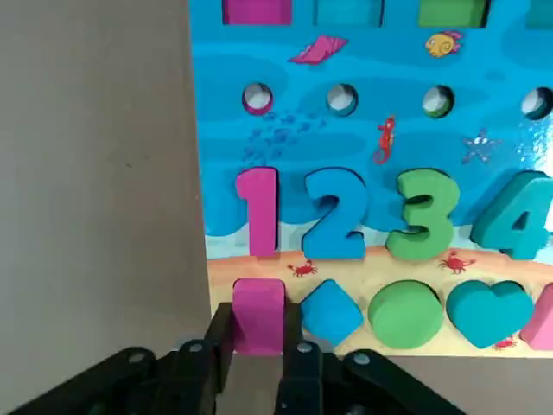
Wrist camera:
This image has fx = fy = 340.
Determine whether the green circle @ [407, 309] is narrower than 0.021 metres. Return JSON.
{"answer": false}

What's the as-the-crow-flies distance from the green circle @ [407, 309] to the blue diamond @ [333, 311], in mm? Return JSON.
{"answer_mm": 33}

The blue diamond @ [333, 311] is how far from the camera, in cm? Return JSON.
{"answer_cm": 14.8}

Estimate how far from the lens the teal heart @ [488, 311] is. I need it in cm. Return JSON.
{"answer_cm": 14.7}

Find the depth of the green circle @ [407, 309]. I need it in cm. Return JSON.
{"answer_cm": 14.8}

